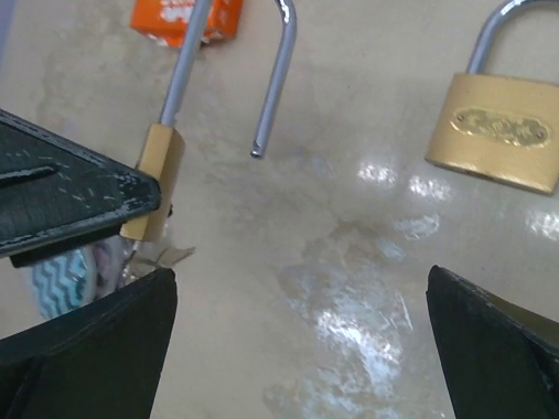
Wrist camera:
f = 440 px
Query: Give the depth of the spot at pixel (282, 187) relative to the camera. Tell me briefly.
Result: 305 mm from the camera.
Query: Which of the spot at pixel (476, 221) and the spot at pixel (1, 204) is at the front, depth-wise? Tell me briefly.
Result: The spot at pixel (1, 204) is in front.
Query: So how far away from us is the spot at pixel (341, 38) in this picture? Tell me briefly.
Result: It's about 291 mm away.
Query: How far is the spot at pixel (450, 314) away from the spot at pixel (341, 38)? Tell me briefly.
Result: About 223 mm.
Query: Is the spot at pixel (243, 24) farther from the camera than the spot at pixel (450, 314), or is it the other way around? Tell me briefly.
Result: It's the spot at pixel (243, 24).
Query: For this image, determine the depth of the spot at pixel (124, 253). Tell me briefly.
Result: I'd estimate 352 mm.
